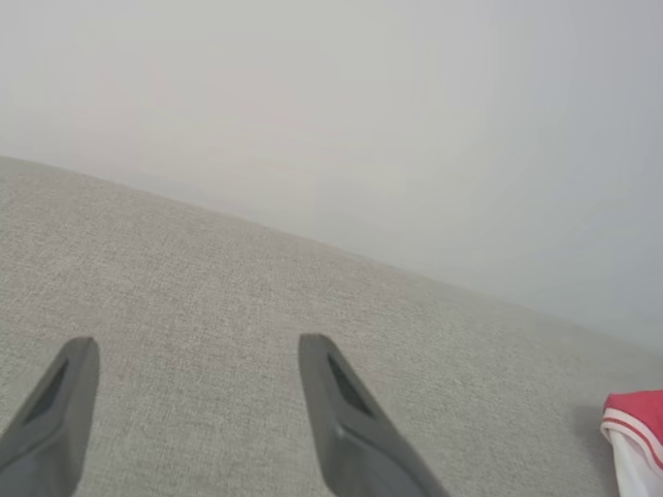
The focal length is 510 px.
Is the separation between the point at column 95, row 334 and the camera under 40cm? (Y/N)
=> Y
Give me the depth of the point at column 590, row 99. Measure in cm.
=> approximately 61.6cm
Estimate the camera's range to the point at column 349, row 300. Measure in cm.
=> approximately 36.6cm
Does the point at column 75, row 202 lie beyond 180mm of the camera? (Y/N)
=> Y
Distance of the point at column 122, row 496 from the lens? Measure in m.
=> approximately 0.178m
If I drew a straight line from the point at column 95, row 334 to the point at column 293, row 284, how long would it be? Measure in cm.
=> approximately 15.1cm
